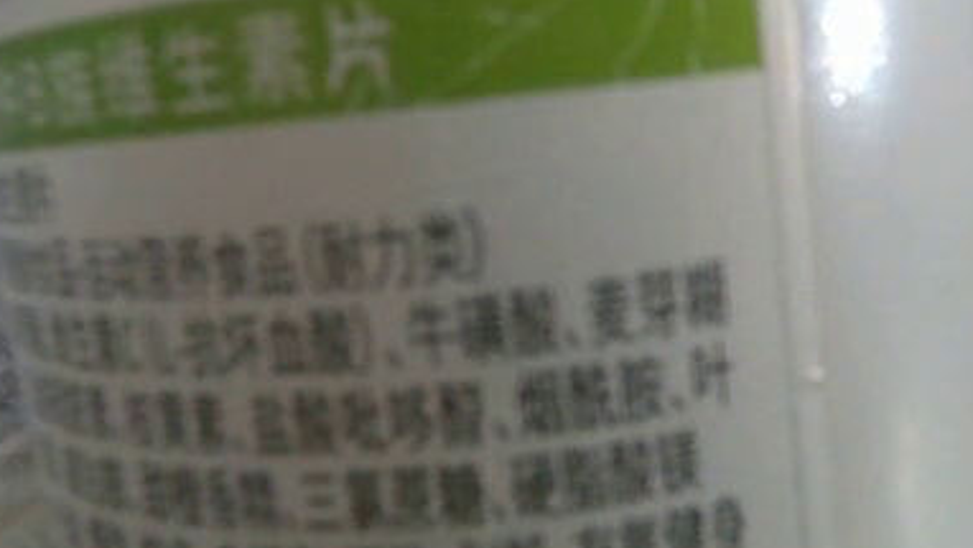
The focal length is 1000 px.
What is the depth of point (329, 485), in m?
0.043
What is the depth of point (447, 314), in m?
0.043
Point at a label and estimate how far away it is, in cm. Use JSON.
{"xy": [393, 225], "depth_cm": 4.2}
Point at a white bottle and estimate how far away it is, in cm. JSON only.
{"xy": [477, 1], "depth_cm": 4.2}
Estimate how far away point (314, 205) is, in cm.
4.2
